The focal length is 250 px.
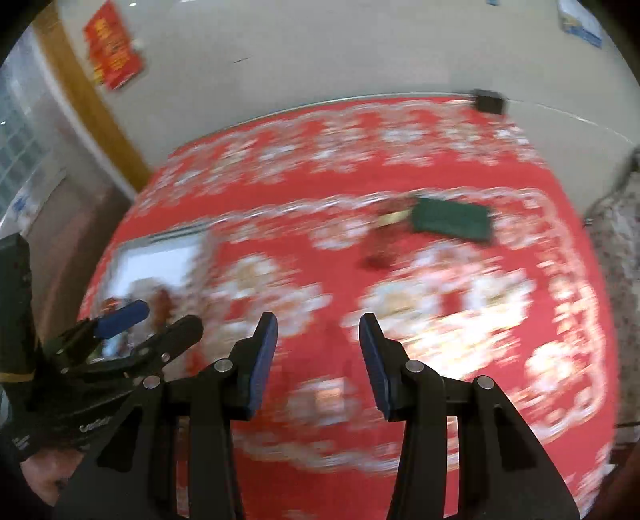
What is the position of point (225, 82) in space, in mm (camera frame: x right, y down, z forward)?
(-212, -416, 432)

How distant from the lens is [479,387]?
61 millimetres

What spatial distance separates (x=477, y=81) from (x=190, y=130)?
73.3 cm

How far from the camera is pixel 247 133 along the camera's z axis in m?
0.464

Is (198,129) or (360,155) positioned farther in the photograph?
(198,129)

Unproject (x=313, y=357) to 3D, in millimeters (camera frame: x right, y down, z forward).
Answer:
(-3, 81, 198)

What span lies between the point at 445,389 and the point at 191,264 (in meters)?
0.249

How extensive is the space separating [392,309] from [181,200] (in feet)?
1.284

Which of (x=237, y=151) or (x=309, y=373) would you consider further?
(x=237, y=151)

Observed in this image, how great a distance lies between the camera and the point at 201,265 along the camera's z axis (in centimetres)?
25.0

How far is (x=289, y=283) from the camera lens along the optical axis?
243 mm

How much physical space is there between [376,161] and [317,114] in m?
0.216

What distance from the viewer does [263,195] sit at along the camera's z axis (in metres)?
0.327

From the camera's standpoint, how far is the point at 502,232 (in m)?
0.206

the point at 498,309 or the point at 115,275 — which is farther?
the point at 115,275

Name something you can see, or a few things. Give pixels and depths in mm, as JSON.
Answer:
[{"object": "small red packet", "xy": [380, 244], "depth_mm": 233}]

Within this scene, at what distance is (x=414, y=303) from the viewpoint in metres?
0.199

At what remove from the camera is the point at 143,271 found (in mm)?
315
